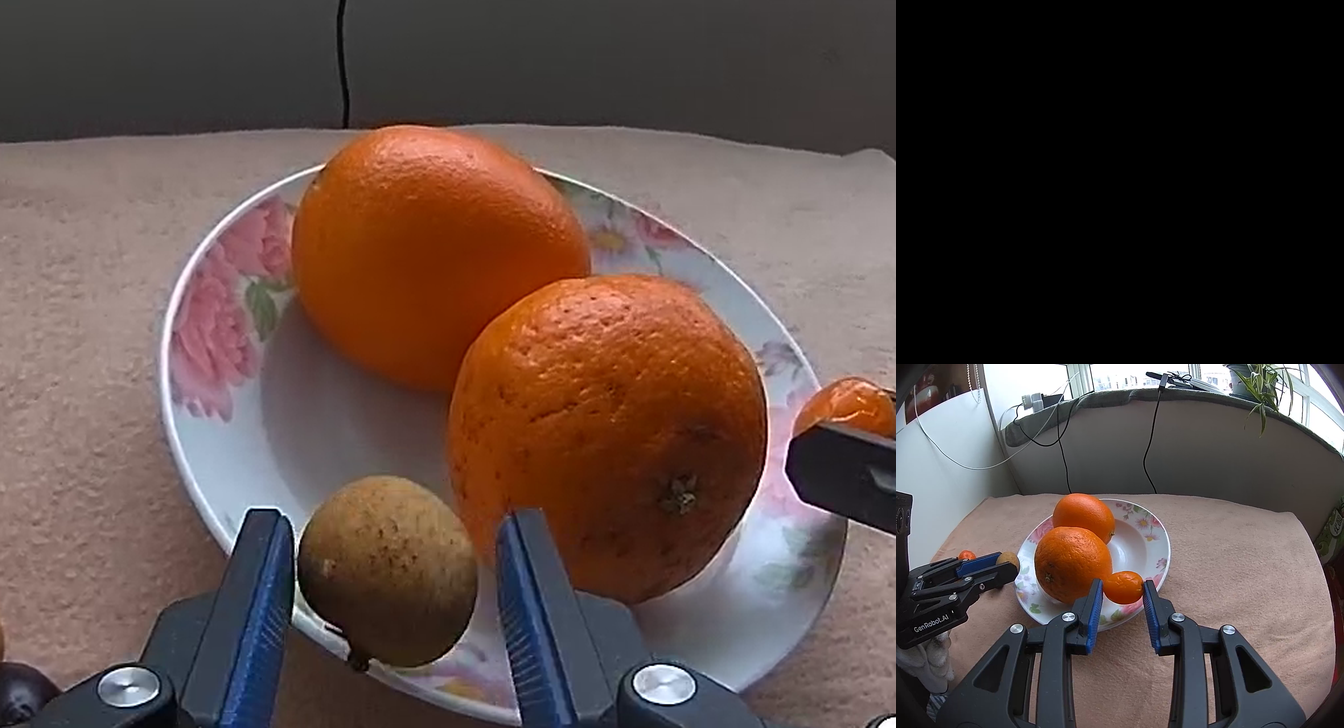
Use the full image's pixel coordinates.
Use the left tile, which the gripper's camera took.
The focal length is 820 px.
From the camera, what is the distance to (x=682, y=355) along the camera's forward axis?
5.91 inches

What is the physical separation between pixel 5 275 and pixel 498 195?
0.476 feet

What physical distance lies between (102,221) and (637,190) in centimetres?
21.4

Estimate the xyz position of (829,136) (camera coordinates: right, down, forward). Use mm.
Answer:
(344, -198, 650)

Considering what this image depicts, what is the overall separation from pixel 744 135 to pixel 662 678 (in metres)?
0.607

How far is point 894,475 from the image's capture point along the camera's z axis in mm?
151

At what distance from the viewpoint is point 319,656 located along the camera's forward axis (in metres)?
0.167

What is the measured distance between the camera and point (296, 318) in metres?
0.211

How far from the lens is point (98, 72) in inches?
14.84

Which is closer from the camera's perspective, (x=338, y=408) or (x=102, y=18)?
(x=338, y=408)

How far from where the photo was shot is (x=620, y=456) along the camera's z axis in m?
0.145

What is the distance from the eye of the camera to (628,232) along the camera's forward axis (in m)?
0.258

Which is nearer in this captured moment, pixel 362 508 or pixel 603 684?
pixel 603 684

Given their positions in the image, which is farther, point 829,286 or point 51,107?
point 51,107

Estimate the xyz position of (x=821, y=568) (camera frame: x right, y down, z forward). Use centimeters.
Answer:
(9.1, 5.0, 17.8)

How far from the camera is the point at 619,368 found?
14.7 cm

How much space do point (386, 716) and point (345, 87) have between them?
1.197 feet

